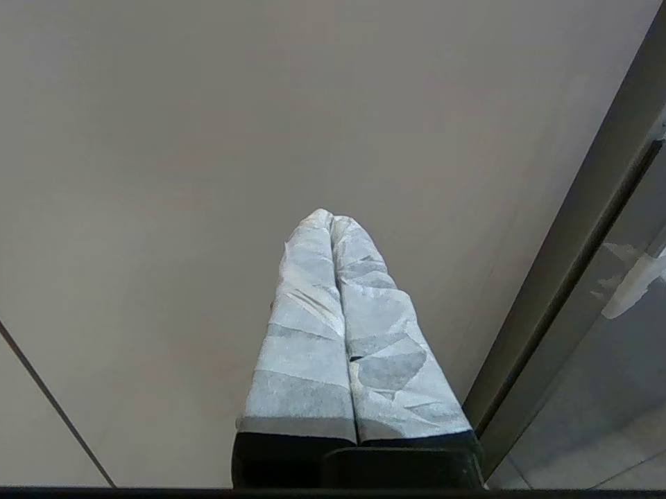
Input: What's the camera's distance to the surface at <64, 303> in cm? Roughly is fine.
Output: The depth at the surface at <64, 303> is 30 cm.
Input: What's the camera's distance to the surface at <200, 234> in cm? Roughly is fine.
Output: The depth at the surface at <200, 234> is 31 cm.
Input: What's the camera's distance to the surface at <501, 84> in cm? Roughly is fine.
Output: The depth at the surface at <501, 84> is 34 cm.
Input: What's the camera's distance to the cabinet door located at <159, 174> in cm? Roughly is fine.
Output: The depth at the cabinet door located at <159, 174> is 27 cm.
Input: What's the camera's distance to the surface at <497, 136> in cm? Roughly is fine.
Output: The depth at the surface at <497, 136> is 37 cm.
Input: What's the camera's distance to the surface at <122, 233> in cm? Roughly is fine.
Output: The depth at the surface at <122, 233> is 28 cm.
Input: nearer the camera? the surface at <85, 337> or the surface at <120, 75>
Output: Between the surface at <85, 337> and the surface at <120, 75>, the one more in the foreground is the surface at <120, 75>.
